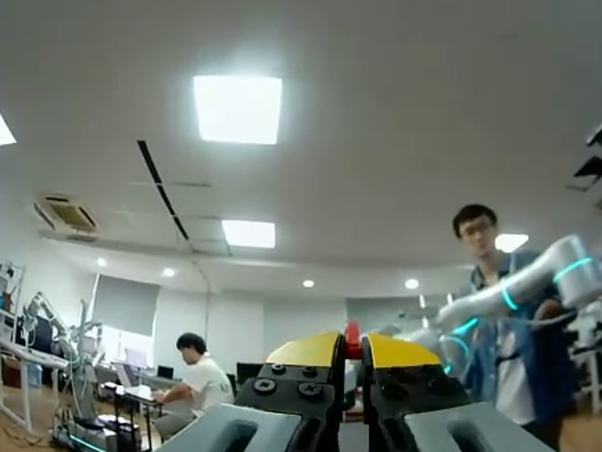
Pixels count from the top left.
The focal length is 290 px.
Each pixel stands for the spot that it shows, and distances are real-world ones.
### distance the spot at <203, 345> and the spot at <394, 165>
Best guess: 2.15 m.

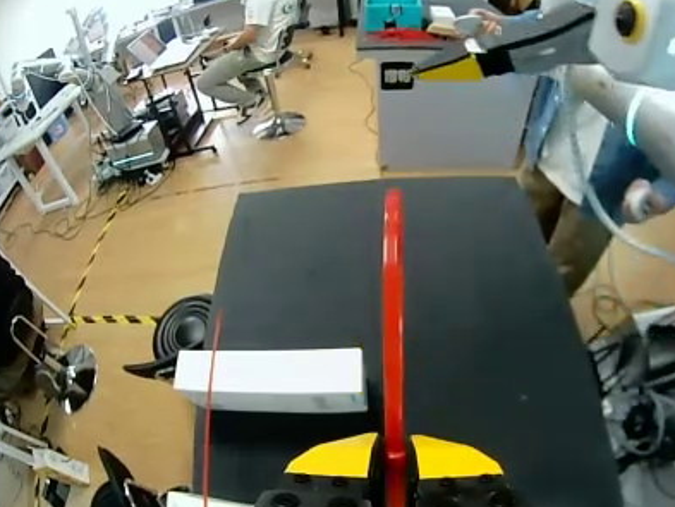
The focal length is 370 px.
### distance the spot at <480, 447> and the spot at <218, 311>
Best guess: 0.52 m.

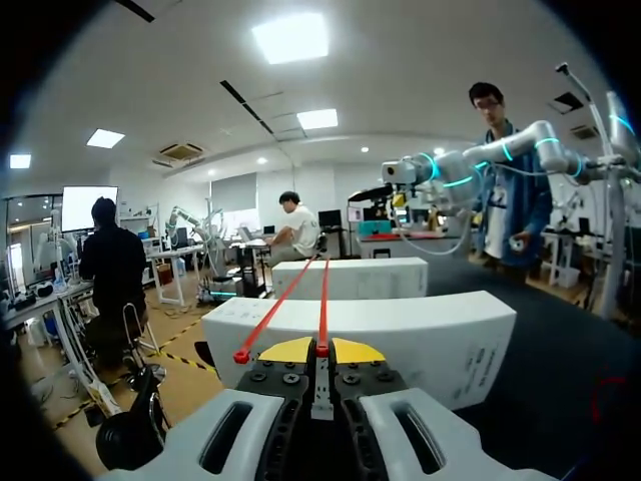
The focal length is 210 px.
### distance the spot at <174, 159> and the spot at <406, 292>
Best guess: 4.78 m.

